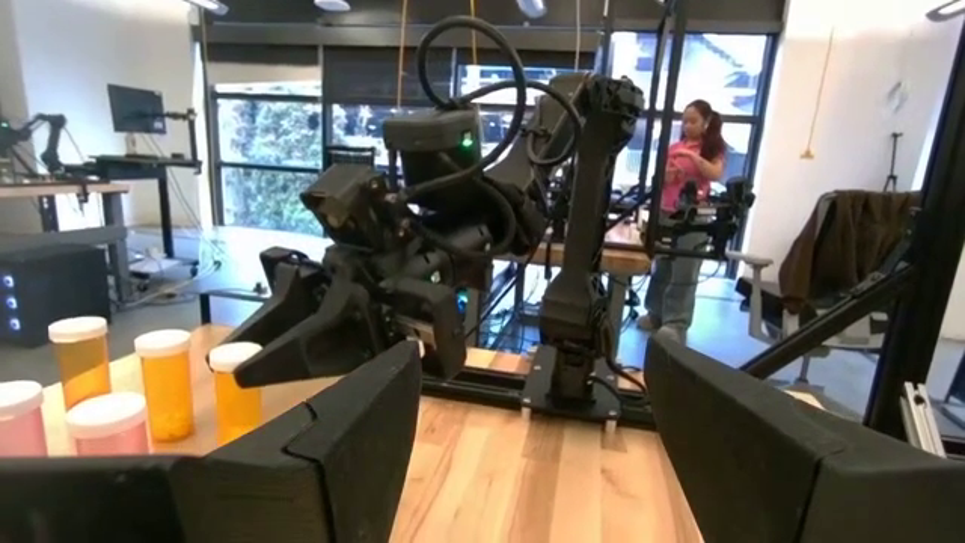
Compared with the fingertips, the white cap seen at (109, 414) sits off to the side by 16.7cm to the left.
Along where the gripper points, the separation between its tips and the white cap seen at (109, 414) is 7.1cm.
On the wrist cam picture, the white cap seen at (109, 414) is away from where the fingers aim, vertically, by 6.6cm down.
